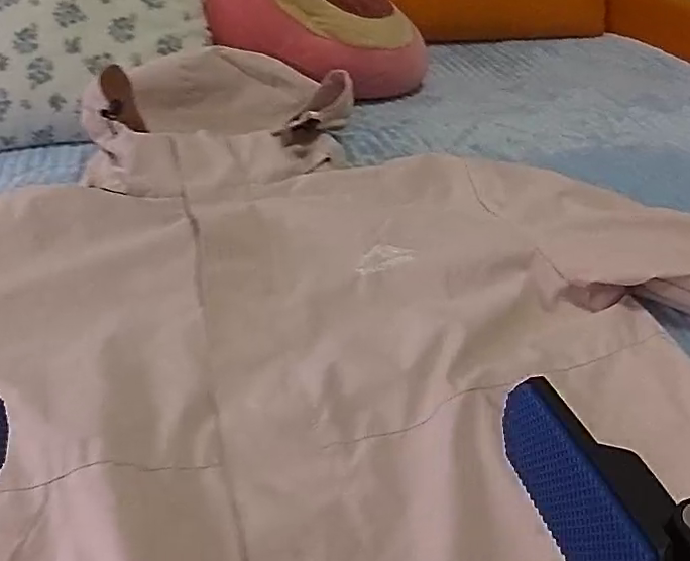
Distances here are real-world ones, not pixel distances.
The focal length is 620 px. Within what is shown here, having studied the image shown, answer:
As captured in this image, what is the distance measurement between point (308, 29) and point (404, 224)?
383 millimetres

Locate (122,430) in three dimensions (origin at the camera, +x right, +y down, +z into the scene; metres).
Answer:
(-0.123, 0.087, 0.331)

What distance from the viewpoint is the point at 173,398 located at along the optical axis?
361 millimetres

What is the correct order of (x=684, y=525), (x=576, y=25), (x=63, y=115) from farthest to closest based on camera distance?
(x=576, y=25), (x=63, y=115), (x=684, y=525)

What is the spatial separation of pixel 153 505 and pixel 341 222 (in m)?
0.281

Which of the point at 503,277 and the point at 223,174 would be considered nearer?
the point at 503,277

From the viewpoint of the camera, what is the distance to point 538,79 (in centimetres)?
95.5

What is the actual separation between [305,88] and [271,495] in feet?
1.639

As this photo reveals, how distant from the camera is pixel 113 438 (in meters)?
0.323

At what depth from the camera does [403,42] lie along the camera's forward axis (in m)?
0.824

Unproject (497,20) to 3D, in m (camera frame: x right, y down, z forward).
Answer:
(0.296, -0.469, 1.064)

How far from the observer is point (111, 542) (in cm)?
26.5

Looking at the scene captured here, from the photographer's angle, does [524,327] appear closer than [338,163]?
Yes

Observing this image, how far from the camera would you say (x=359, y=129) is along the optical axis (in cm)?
75.8

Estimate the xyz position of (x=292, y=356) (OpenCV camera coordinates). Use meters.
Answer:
(-0.033, 0.048, 0.395)

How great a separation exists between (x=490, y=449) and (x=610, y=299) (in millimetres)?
182

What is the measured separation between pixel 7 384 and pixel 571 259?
1.336 ft

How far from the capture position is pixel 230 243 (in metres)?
0.476

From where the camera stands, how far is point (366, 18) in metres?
0.786

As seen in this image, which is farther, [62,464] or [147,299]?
[147,299]

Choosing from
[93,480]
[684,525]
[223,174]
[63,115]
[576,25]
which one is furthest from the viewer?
[576,25]

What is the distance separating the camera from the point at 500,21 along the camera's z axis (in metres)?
1.066

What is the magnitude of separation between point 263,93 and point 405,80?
247 millimetres
